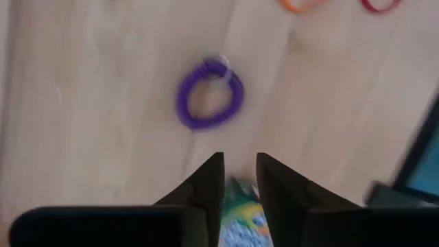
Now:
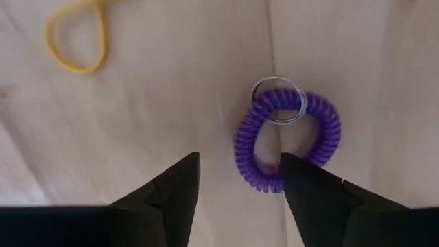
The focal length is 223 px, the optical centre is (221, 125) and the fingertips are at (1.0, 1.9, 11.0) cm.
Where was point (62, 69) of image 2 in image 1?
out of view
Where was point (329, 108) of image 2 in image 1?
[242, 86]
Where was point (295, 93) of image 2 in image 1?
[226, 68]
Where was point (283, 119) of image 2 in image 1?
[214, 82]
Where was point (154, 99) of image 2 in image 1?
[141, 35]
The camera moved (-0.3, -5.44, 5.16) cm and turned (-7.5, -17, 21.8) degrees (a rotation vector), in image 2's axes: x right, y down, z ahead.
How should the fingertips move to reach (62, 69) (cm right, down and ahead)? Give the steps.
Match in image 1: out of view, so can't triangulate
Depth by eye ~ 9.9 cm
Right of the camera = (x - centre x) * depth / focal length = (62 - 221) * 9.9 / 223 = -7.1 cm
Down from the camera = (y - centre y) * depth / focal length = (69 - 125) * 9.9 / 223 = -2.5 cm
Offset = (right, down, depth) - fingertips = (-7.1, -2.5, 9.9) - (1.0, 1.9, 11.0) = (-8.1, -4.4, -1.1) cm
Is that point where the fingertips would close? no
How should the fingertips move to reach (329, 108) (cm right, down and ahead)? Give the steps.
Match in image 1: (242, 86)
Lens distortion: small
With the camera's turn undone = (242, 86) rotated by (7.5, 17, -21.8) degrees = (289, 33)
Disparity in y = 33 - 108 = -75 px
Pixels from centre = 33 - 125 = -92 px
Depth = (focal length * move down - pixels from centre * move ahead) / disparity = (223 * (-5.44) - (-92) * 5.16) / (-75) = (-1213.12 - (-474.72)) / (-75) = -738.4 / (-75) = 9.8 cm
Right of the camera = (x - centre x) * depth / focal length = (329 - 221) * 9.8 / 223 = 4.7 cm
Down from the camera = (y - centre y) * depth / focal length = (108 - 125) * 9.8 / 223 = -0.7 cm
Offset = (right, down, depth) - fingertips = (4.7, -0.7, 9.8) - (1.0, 1.9, 11.0) = (3.7, -2.6, -1.2) cm
Is that point where the fingertips would close? no
